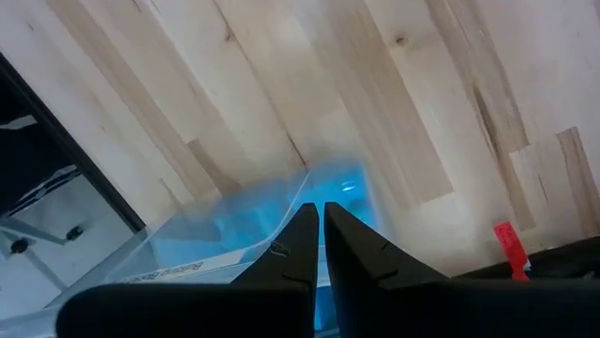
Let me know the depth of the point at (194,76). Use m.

Somewhere near 0.240 metres.

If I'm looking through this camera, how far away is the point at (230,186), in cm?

It's 28.1 centimetres away.

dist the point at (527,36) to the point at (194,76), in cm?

Around 22.9 centimetres.

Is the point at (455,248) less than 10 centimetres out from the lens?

nope

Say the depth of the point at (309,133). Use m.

0.246 metres or so.

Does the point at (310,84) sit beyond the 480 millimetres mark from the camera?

nope

